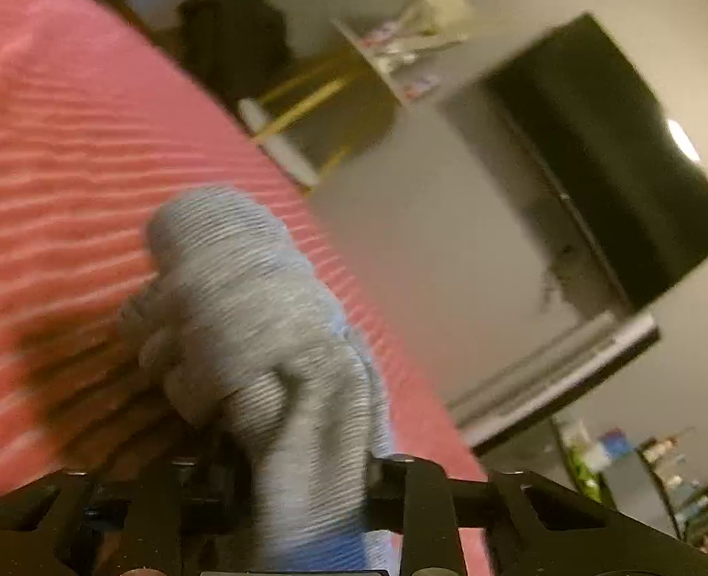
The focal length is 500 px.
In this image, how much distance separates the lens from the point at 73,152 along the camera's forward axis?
21.3cm

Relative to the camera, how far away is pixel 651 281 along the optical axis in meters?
1.549

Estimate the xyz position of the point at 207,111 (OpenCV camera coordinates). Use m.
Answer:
(-0.133, -0.168, 0.430)

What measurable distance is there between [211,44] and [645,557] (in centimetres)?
184.8

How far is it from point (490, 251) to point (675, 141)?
85.8 centimetres

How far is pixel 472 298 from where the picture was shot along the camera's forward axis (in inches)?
71.24

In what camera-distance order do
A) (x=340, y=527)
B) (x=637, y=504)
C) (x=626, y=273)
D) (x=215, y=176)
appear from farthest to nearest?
(x=626, y=273) → (x=637, y=504) → (x=215, y=176) → (x=340, y=527)

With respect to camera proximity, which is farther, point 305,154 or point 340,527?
point 305,154

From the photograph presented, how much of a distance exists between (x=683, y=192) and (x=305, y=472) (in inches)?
74.96

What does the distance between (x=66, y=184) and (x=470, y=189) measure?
5.662ft

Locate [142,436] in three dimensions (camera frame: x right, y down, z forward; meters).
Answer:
(-0.072, 0.051, 0.155)

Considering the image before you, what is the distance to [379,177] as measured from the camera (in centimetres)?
186.4

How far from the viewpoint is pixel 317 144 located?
1.870m

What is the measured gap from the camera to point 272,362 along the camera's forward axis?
0.112 meters

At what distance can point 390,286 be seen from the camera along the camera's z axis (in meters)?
1.872

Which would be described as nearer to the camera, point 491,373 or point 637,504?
point 637,504

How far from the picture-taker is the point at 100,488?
0.269 feet

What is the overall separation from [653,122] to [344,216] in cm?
126.0

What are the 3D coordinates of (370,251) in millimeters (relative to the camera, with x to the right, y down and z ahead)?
(62, -137, 1883)

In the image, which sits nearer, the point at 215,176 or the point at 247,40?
the point at 215,176

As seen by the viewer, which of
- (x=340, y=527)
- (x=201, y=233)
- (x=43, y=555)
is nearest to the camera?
(x=43, y=555)

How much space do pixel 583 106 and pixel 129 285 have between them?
1.807 metres

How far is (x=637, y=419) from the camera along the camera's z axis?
1.568 m
